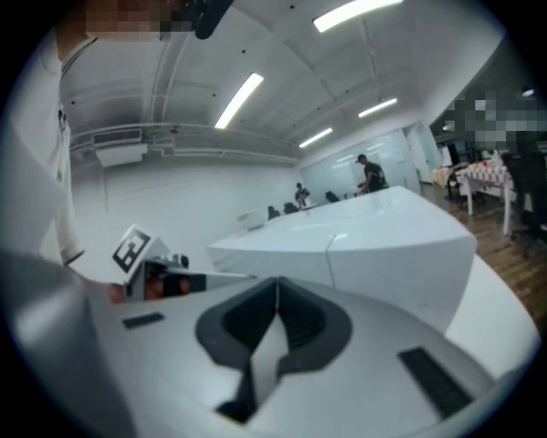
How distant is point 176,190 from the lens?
8.232ft

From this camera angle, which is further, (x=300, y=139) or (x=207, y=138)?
(x=300, y=139)

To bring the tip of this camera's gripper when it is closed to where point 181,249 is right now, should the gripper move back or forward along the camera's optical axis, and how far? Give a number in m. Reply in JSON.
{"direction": "forward", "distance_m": 2.279}

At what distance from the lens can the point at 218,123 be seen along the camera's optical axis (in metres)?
1.95

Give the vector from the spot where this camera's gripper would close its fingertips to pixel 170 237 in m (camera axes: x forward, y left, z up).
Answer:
(2.165, 2.236, -0.408)

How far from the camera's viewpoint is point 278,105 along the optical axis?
312.6 cm

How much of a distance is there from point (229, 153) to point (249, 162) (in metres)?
0.97

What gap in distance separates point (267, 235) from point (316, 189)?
19.231ft

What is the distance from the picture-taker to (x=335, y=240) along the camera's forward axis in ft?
0.34

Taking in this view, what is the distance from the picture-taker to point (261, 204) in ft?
13.50

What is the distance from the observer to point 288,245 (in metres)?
0.13

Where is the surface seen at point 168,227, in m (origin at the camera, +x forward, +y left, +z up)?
(2.283, 2.293, -0.263)

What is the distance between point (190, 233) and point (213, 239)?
1.855ft

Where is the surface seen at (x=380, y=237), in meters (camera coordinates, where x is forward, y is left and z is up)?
(0.077, -0.075, -0.016)

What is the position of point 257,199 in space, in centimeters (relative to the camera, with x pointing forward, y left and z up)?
(404.7, 58.7, 50.7)

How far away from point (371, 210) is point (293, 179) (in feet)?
18.89

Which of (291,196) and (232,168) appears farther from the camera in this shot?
(291,196)

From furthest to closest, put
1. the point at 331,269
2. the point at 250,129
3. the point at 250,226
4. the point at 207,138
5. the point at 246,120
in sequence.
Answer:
the point at 250,129, the point at 246,120, the point at 207,138, the point at 250,226, the point at 331,269

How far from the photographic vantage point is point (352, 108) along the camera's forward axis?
3.47 meters

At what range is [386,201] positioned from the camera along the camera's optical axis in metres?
0.16

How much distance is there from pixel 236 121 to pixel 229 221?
2994mm

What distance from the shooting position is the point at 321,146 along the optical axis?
4993mm

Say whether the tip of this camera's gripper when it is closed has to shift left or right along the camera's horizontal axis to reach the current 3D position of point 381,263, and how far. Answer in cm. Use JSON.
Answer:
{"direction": "right", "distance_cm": 7.3}

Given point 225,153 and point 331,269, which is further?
point 225,153

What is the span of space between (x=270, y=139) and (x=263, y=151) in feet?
2.06

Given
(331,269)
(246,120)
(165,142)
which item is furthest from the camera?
(246,120)

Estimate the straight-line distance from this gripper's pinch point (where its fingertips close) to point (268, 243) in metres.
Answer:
0.05
